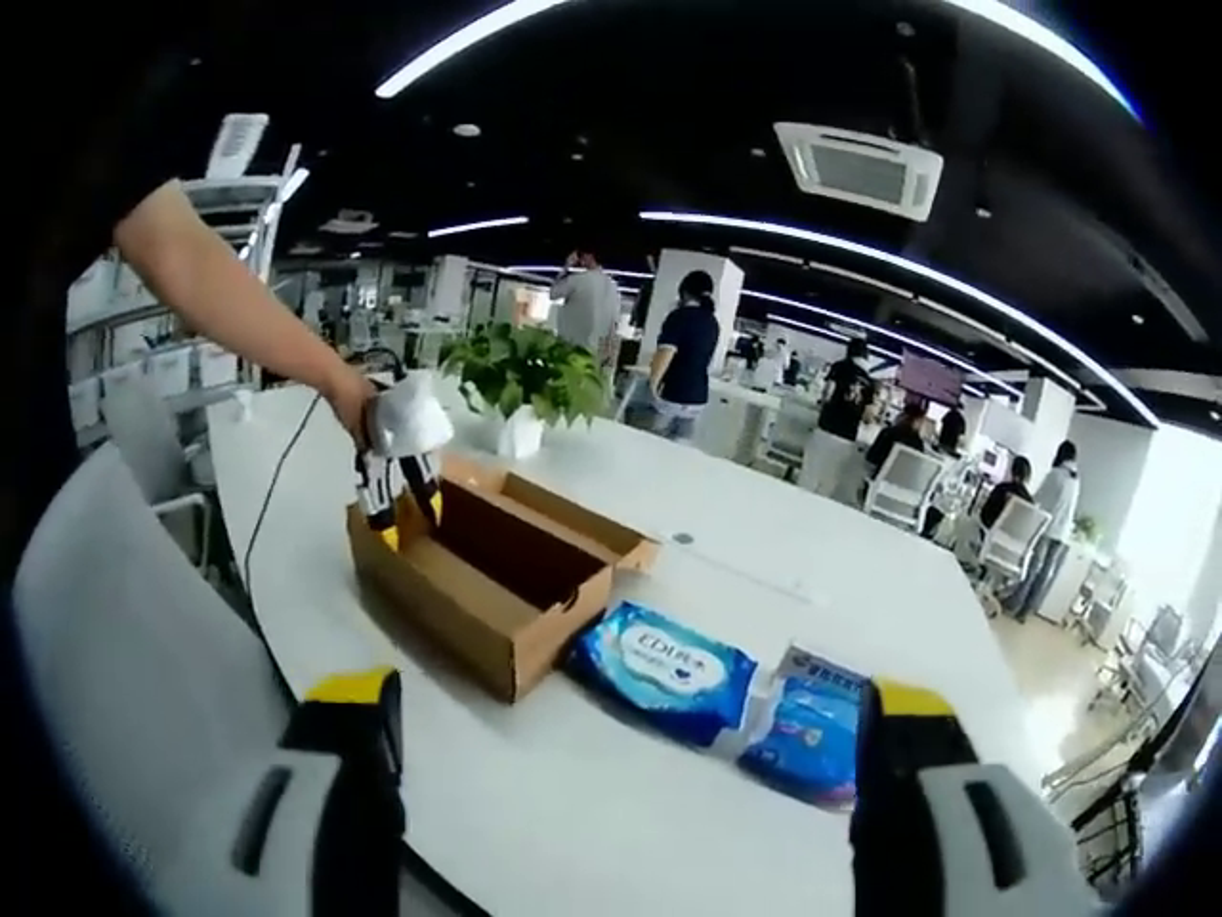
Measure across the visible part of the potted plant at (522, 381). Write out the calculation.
True span ≈ 27.6 cm
Endpoints: (472, 409), (583, 348)
Apparent span = √((583 - 472)² + (409 - 348)²) = 127 px
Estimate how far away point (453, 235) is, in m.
5.084
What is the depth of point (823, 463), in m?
2.706
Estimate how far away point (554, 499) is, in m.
0.623
